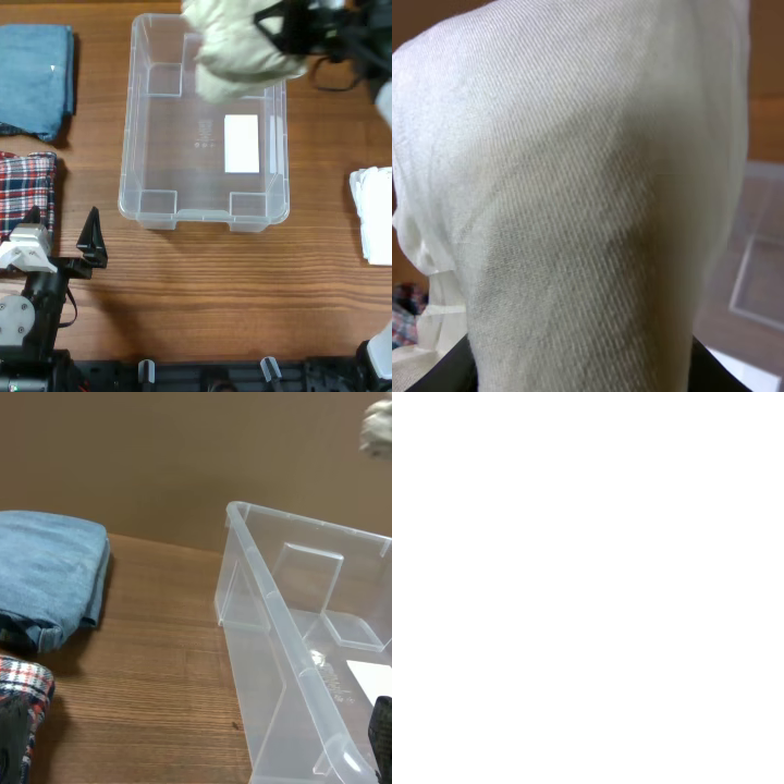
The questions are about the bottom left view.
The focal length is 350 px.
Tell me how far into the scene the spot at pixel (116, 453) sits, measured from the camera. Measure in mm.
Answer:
539 millimeters
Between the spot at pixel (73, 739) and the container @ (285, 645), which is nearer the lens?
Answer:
The container @ (285, 645)
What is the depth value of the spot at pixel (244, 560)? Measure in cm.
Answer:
34.3 centimeters
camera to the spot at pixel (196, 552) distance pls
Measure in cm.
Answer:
62.3 centimeters
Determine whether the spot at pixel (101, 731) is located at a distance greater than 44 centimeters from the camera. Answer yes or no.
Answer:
No
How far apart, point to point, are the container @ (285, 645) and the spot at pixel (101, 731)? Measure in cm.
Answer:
16.5 centimeters
